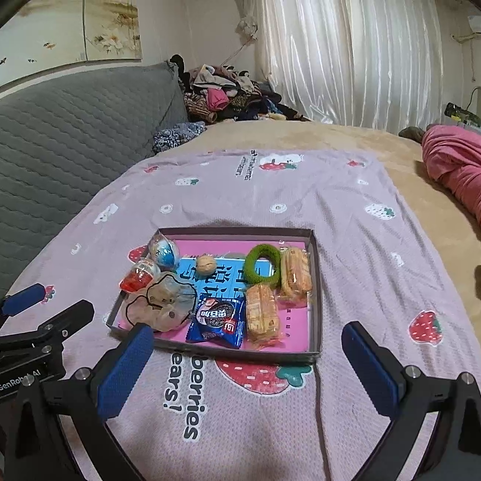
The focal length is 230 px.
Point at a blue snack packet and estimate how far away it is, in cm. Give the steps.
Location: (219, 318)
Edges: (192, 316), (245, 323)
Span in the image = √((245 − 192)² + (323 − 316)²) = 53 px
Real span ≈ 7.1 cm
Distance from the camera = focal length × real span / span in the image = 230 × 7.1 / 53 = 30.8 cm
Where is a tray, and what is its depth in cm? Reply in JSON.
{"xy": [227, 242], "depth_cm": 43.6}
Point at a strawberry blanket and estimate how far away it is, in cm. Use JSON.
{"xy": [200, 418], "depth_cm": 21.9}
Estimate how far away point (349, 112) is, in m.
1.823
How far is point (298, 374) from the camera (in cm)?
24.9
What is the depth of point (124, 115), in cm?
86.0
